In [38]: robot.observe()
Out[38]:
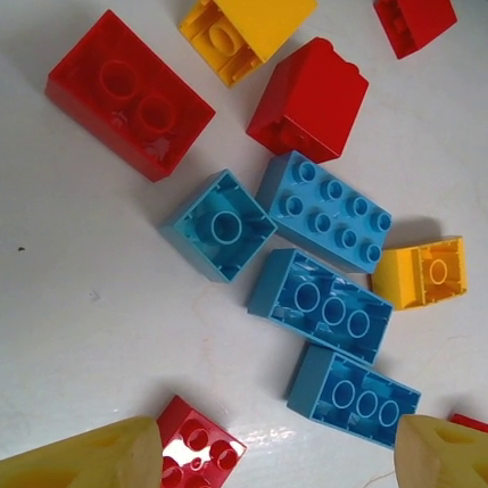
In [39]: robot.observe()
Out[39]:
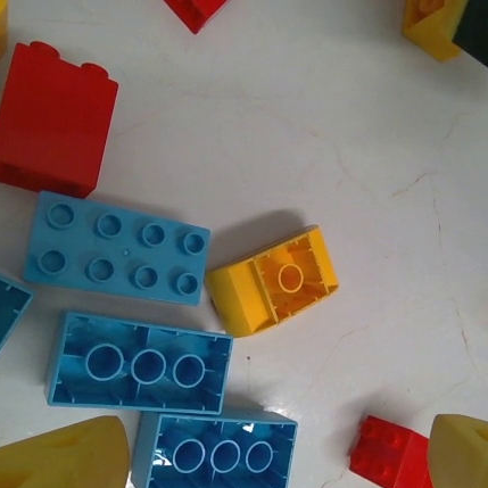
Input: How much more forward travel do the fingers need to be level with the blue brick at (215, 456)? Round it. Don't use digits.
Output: Six centimetres
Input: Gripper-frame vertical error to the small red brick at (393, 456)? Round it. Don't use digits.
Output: Eleven centimetres down
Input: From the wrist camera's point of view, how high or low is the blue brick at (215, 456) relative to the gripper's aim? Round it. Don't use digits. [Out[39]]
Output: Seven centimetres down
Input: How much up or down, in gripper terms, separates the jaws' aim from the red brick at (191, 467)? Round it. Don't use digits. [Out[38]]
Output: Seven centimetres down
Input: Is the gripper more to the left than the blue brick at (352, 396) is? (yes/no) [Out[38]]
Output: Yes
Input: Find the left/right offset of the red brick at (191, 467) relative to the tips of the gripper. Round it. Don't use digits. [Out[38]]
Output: Three centimetres to the left
